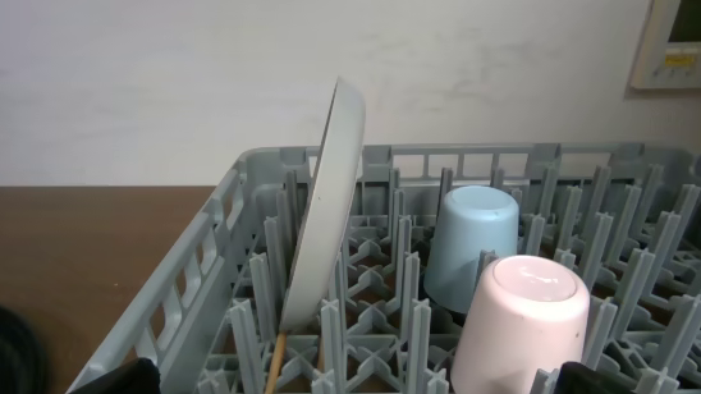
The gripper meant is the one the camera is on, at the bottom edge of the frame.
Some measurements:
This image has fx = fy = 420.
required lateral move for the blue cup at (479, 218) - right
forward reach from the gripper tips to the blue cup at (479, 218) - 0.204 m
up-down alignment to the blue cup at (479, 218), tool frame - 0.046 m down
